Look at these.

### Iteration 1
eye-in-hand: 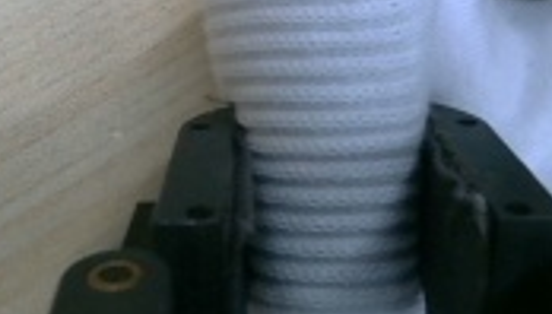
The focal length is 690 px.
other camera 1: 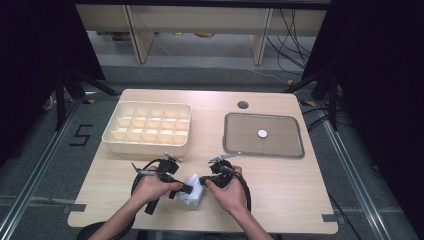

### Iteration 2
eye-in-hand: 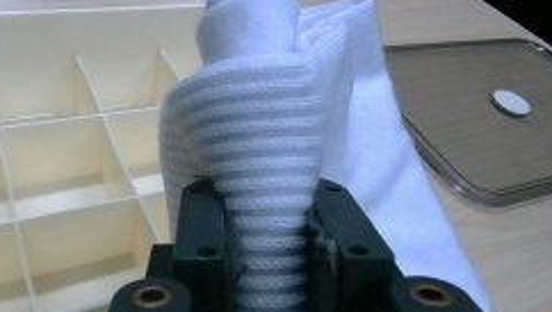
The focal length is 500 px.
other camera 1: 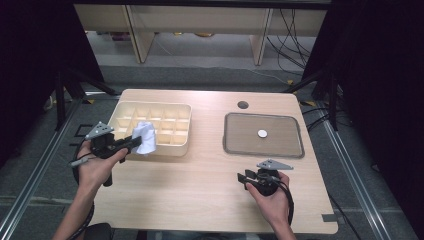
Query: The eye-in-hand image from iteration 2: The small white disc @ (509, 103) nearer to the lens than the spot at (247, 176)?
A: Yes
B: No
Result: B
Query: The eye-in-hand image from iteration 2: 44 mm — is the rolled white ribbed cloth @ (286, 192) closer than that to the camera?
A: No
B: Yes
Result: A
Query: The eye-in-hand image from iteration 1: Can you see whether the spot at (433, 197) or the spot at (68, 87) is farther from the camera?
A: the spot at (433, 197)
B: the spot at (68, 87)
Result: B
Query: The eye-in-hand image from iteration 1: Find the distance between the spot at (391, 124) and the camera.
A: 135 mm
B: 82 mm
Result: B
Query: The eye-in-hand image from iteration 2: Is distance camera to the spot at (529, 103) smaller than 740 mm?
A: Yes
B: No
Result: A
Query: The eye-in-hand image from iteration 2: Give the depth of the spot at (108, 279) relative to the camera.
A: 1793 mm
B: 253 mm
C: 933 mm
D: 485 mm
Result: B
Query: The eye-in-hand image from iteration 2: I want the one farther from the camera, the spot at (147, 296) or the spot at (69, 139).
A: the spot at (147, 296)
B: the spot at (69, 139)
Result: B
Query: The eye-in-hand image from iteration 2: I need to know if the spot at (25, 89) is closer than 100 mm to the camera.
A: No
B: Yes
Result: A
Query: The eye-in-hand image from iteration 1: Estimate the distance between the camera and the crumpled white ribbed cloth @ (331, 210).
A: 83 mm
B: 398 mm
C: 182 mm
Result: A
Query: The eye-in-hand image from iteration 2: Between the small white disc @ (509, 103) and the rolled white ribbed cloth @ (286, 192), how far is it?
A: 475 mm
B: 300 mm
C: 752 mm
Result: A
